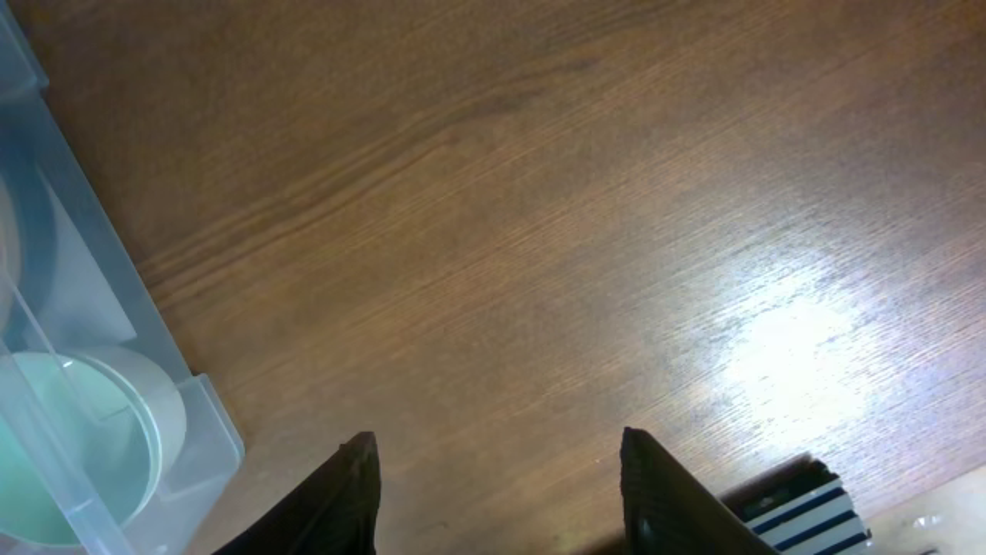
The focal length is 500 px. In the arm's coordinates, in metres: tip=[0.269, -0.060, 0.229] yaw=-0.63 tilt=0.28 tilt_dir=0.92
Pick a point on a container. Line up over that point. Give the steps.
Container: at (120, 446)
Going straight down, the gripper lands at: (487, 275)
Offset right in the image ≈ -0.242 m
Offset up in the image ≈ -0.113 m
Image right, in the arm's axes = (cos(yaw), sin(yaw)) = (cos(-0.63), sin(-0.63)) = (0.808, -0.589)
Image up, in the arm's axes = (-sin(yaw), cos(yaw)) = (0.589, 0.808)
Move = offset right × image right + offset up × image up = -0.242 × (0.808, -0.589) + (-0.113) × (0.589, 0.808) = (-0.262, 0.051) m
Target = tip + move = (0.269, -0.060) + (-0.262, 0.051) = (0.007, -0.009) m
Distance to move = √((-0.262)² + 0.051²) = 0.267 m
Lined up already (within 0.02 m)? 0.267 ≥ 0.02, so no
